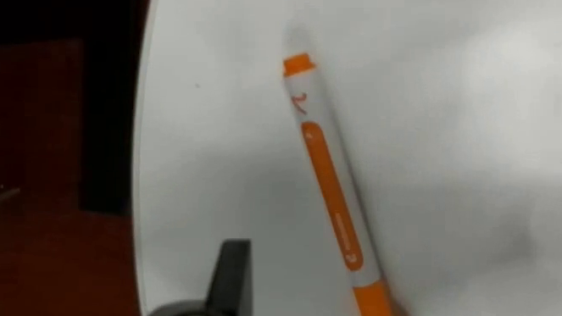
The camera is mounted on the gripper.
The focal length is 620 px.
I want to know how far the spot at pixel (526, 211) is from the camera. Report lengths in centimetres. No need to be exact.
20 centimetres
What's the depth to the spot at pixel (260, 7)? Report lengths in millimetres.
190 millimetres
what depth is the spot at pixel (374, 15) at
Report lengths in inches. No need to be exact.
7 inches
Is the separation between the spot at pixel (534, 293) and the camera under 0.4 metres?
yep
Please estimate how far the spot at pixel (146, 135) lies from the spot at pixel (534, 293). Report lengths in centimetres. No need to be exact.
14 centimetres
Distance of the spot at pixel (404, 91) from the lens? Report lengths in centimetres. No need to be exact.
19 centimetres
